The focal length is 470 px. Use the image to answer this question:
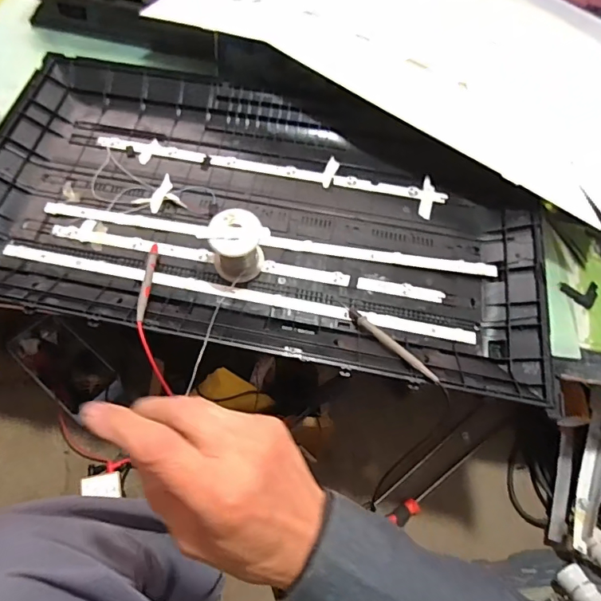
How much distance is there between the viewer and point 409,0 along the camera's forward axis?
0.760 meters

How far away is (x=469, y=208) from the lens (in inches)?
25.62

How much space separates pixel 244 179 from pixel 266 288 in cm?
17.3

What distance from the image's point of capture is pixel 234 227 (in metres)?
0.531

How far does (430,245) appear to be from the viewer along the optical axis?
0.624 meters

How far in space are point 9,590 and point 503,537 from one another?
0.736 metres

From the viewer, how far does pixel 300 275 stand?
58.9cm

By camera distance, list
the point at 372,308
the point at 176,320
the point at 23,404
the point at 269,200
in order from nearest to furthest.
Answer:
the point at 176,320
the point at 372,308
the point at 269,200
the point at 23,404

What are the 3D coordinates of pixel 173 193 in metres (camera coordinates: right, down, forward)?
(-0.172, -0.144, 0.629)

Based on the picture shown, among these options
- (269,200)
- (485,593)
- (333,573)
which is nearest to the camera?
(333,573)

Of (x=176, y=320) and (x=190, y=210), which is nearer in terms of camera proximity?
(x=176, y=320)

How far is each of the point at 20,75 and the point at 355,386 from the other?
0.736m

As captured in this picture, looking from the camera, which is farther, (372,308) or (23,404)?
(23,404)

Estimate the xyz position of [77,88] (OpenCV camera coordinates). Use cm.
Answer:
(-33.3, -31.5, 68.9)

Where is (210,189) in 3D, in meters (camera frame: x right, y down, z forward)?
(-0.124, -0.151, 0.639)

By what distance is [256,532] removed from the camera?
0.244m

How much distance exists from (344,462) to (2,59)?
0.854m

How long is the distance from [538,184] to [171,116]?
0.510 meters

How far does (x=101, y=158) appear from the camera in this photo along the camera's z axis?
65.1 centimetres

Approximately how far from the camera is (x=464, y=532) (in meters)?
0.769

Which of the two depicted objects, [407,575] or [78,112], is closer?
[407,575]

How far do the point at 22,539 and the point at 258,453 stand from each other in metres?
0.162

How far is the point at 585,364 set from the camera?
0.607 meters
